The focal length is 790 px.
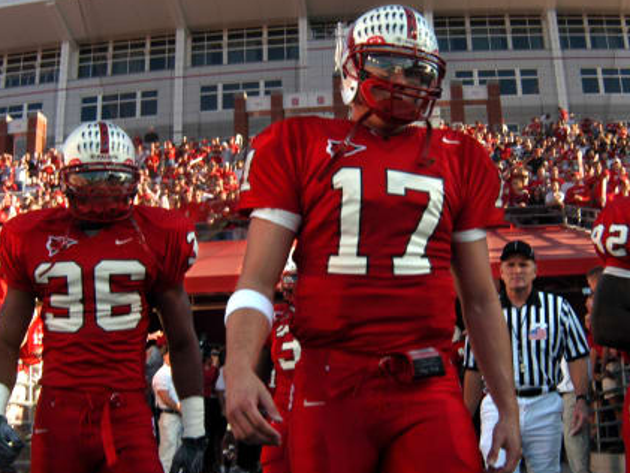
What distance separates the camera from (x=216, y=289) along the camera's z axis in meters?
12.8

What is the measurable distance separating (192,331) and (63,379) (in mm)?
599

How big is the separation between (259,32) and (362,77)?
35.4 metres

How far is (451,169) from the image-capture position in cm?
229

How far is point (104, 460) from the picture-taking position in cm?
319

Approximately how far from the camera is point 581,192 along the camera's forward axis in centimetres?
1550

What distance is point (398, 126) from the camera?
7.65ft

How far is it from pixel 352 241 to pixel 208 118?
3362 cm

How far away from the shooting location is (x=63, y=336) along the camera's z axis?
11.1 feet

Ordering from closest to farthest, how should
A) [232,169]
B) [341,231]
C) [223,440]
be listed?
[341,231]
[223,440]
[232,169]

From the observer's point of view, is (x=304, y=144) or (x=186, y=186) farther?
(x=186, y=186)

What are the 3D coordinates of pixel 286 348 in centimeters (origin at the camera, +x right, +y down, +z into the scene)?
(-19, 74, 526)

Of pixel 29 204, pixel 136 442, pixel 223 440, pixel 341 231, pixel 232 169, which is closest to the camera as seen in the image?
pixel 341 231

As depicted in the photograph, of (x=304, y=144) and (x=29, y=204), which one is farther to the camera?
(x=29, y=204)

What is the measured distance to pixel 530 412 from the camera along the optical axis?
16.0ft

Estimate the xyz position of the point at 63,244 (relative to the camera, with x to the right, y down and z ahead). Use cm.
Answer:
(-106, 4, 348)

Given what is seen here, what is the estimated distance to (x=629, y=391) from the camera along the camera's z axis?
3135 millimetres

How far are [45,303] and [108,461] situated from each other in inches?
30.0

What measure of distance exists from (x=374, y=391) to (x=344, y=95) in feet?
3.03

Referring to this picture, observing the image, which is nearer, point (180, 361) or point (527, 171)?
point (180, 361)

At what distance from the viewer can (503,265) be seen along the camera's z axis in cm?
536

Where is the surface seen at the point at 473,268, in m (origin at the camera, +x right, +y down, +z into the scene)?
(0.47, 0.10, 2.34)

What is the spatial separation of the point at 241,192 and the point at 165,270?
4.61ft
